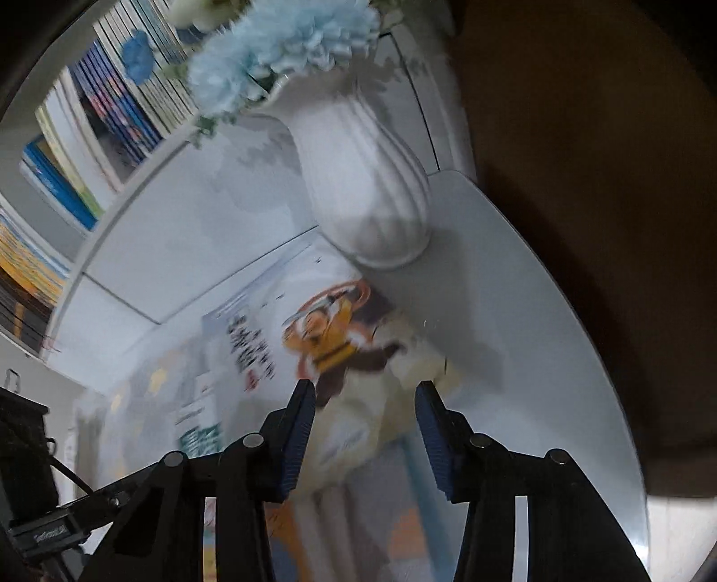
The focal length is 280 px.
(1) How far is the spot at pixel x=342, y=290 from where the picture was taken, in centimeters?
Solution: Approximately 21.8 centimeters.
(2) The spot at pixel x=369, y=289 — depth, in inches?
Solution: Around 8.1 inches.
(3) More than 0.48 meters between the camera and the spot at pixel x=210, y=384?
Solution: no
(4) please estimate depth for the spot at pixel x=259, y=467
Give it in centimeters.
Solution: Roughly 7.0 centimeters.
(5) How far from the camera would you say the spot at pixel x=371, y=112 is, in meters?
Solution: 0.116 meters or so.
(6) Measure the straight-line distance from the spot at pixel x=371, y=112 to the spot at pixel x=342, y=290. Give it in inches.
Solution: Just about 5.3 inches.
